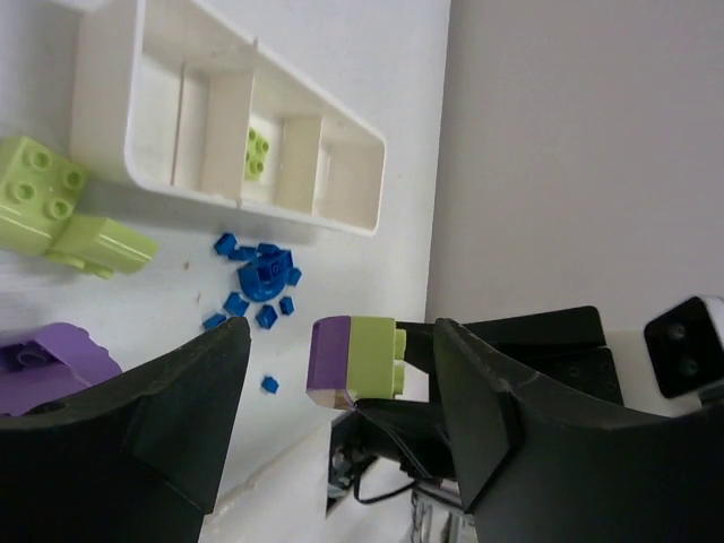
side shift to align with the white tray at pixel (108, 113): 11.3 centimetres left
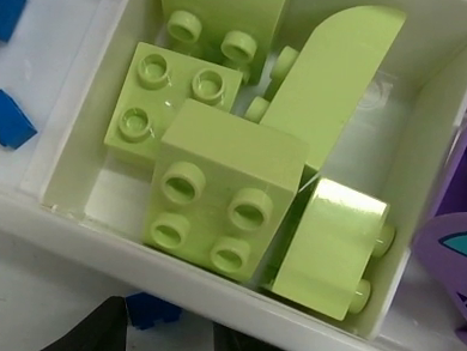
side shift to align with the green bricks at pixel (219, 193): 1.3 centimetres right
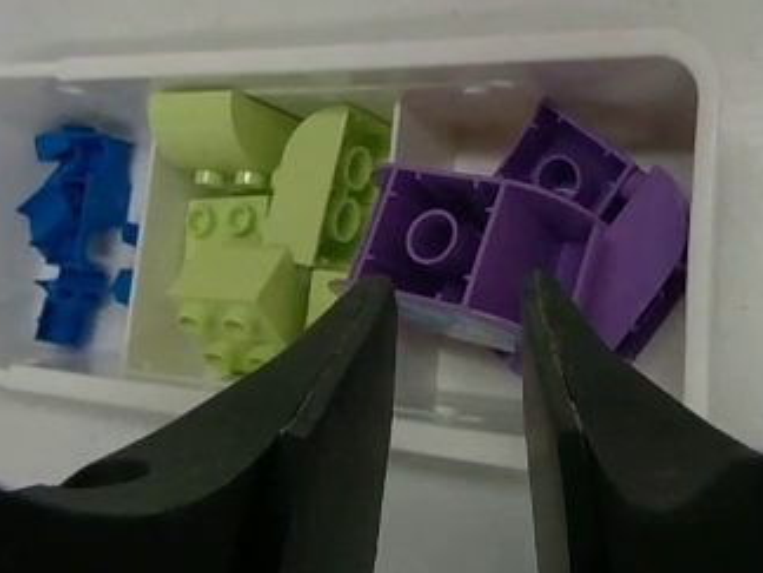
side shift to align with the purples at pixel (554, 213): 2.0 centimetres right
